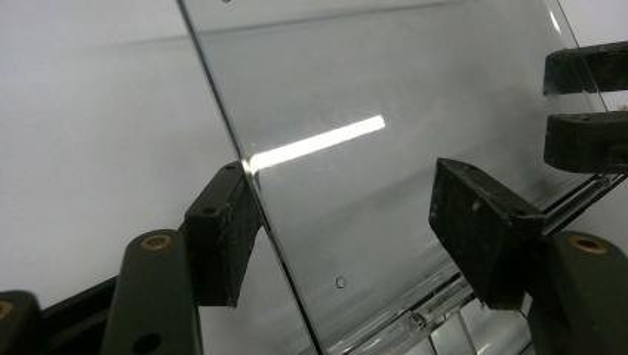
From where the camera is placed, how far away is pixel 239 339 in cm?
11.4

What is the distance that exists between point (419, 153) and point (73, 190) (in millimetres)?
148

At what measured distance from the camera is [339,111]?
153mm

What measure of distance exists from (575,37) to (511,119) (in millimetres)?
117

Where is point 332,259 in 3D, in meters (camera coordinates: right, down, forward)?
(0.007, 0.032, 0.125)

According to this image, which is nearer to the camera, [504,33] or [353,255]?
[353,255]

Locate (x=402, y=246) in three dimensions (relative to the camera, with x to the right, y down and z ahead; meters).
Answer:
(0.040, 0.031, 0.146)

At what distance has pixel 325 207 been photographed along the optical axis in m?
0.129

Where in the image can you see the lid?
[356,111]

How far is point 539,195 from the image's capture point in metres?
0.196

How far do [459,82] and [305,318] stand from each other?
0.514 ft

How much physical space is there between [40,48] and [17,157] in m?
0.038

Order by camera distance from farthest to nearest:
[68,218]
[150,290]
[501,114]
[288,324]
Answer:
1. [501,114]
2. [288,324]
3. [68,218]
4. [150,290]

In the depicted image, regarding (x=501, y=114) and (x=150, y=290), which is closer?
(x=150, y=290)

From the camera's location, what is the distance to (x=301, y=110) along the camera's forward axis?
0.454ft

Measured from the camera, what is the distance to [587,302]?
5.1 centimetres

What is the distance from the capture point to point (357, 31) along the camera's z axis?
0.164m

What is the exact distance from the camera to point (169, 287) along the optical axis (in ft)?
0.182
